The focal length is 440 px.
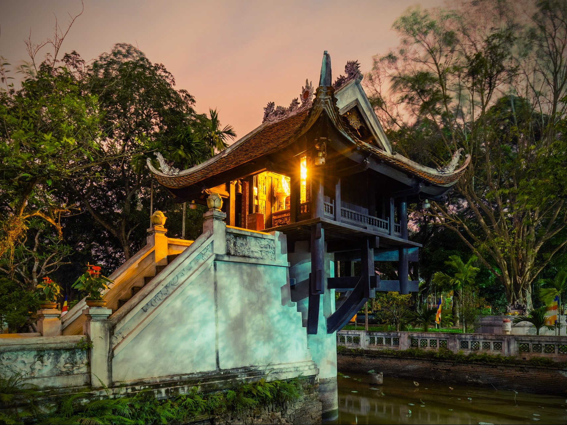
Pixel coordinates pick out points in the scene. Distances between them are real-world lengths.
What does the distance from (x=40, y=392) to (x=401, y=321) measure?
1766 cm

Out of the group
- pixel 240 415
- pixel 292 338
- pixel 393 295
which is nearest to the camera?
pixel 240 415

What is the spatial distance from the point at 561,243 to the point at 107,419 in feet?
65.6

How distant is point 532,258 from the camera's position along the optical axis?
18.4 m

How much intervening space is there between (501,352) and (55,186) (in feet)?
71.6

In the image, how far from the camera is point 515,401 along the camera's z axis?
12.7m

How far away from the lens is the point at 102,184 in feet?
84.2

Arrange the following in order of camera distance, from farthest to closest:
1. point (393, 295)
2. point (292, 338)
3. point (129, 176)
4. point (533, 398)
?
point (129, 176), point (393, 295), point (533, 398), point (292, 338)

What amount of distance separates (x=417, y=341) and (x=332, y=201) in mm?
9369

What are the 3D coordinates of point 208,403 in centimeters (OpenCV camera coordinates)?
(-134, 340, 779)

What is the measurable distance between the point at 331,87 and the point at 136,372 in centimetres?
624

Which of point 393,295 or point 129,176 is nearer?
point 393,295

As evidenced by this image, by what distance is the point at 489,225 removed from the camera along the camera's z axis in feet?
85.8

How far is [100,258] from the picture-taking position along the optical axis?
27401mm

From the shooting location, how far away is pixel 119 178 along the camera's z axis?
999 inches

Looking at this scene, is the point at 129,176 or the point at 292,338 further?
the point at 129,176

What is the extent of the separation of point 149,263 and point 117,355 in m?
3.27

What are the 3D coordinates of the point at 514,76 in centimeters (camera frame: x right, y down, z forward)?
(946, -558, 1834)

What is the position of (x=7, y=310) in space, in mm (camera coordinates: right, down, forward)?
(-5856, 2075, 9164)

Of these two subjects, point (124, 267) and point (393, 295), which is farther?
point (393, 295)

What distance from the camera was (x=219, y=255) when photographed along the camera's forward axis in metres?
8.68

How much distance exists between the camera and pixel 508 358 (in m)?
14.6

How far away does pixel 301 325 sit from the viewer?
1043cm
